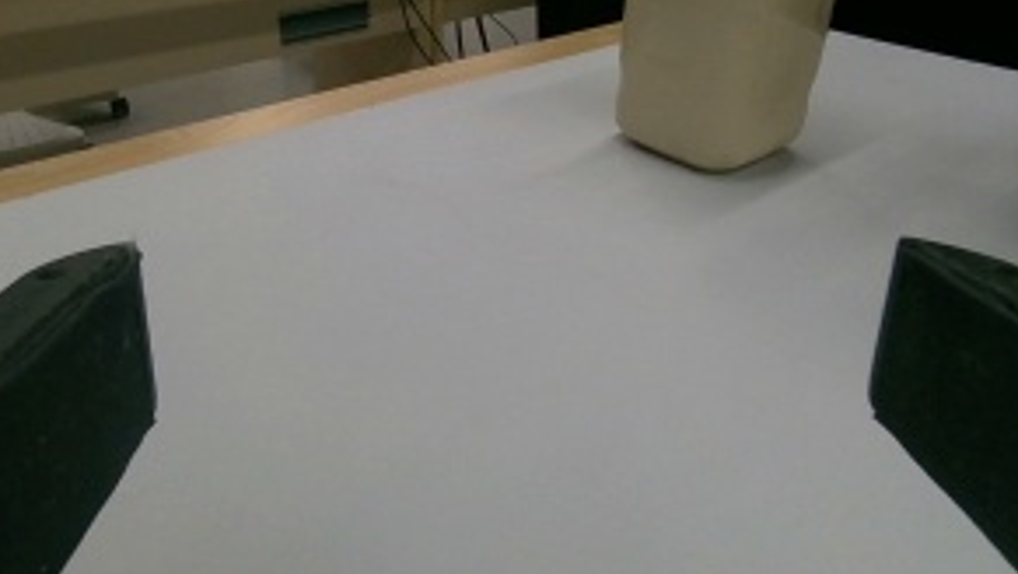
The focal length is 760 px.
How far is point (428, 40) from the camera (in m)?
1.714
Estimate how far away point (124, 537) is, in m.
0.198
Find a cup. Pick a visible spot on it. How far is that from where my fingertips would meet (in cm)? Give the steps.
Where the fingertips would meet: pixel (496, 274), depth ≈ 11.4 cm
Cup: pixel (725, 43), depth ≈ 35.0 cm
Forward = object depth − fingertip depth = 35.0 − 11.4 = 23.6 cm
Right of the fingertips ≈ 12.6 cm
Down from the fingertips ≈ -9.1 cm
Straight-line distance = √(forward² + right² + down²) = √(23.6² + 12.6² + (-9.1)²) = 28.3 cm
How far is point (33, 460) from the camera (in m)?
0.067
